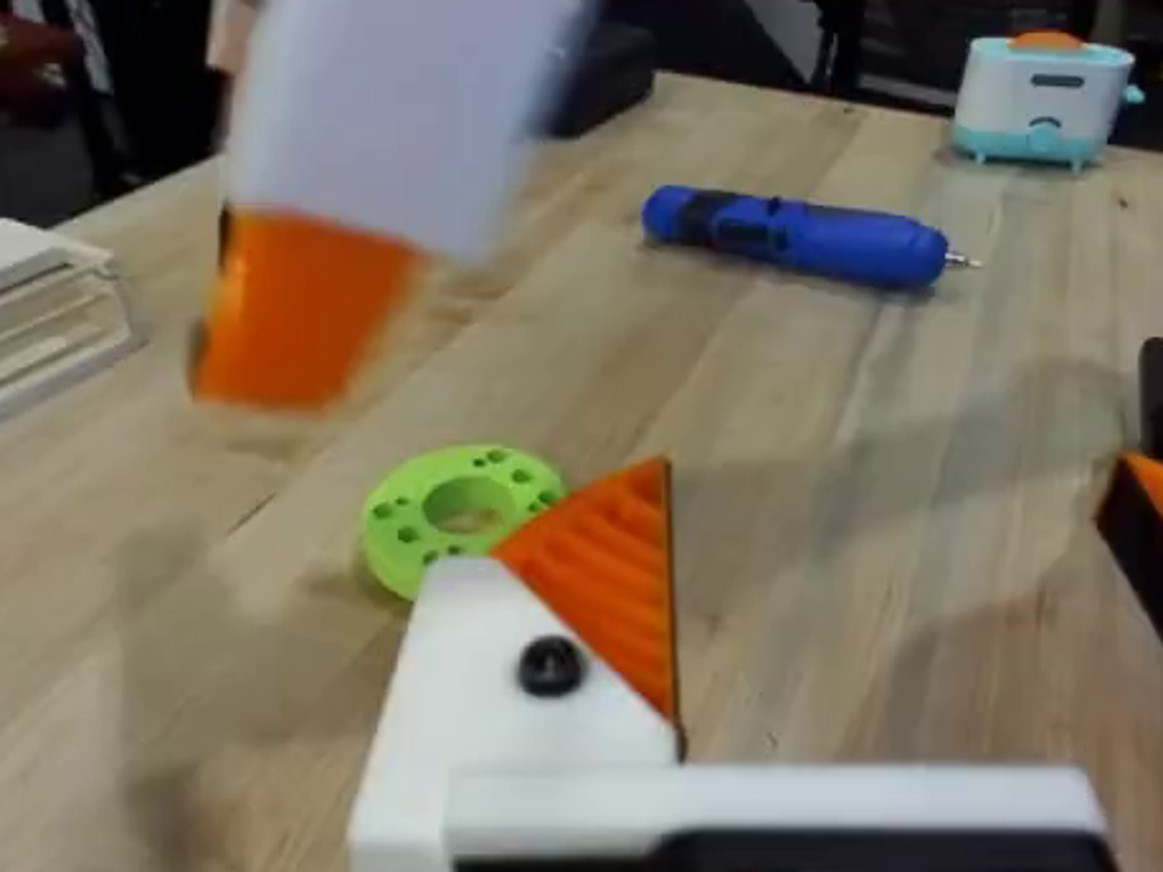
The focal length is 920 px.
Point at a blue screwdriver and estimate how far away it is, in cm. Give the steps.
Position in the image: (865, 247)
Opposite edges: (644, 203), (969, 268)
Apparent size = sqrt((969 - 644)**2 + (268 - 203)**2) = 331 px
Actual size ~ 23.0 cm
Depth = focal length * actual size / apparent size = 920 * 23.0 / 331 = 63.9 cm
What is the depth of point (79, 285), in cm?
48.9
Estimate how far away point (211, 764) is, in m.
0.31
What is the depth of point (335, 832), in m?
0.29
